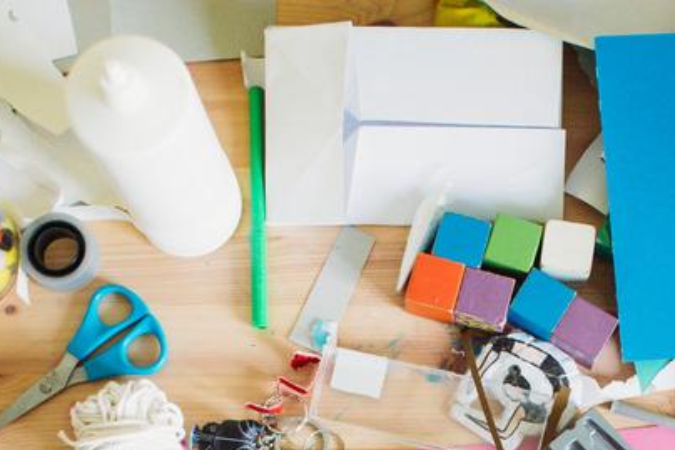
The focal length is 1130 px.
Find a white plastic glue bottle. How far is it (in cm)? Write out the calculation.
Position in the image: (154, 143)
Edges: (99, 42), (214, 250)
Size in the image = √((214 - 99)² + (250 - 42)²) = 238 px
Real size ≈ 11.8 cm
Depth = focal length · real size / size in the image = 1130 · 11.8 / 238 = 56.0 cm
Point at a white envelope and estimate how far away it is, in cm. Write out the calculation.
Position in the image: (410, 124)
Edges: (266, 124), (557, 121)
Size in the image = √((557 - 266)² + (124 - 121)²) = 291 px
Real size ≈ 17.6 cm
Depth = focal length · real size / size in the image = 1130 · 17.6 / 291 = 68.3 cm
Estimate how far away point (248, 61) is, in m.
0.696
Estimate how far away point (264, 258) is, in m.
0.687
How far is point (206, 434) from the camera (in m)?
0.672
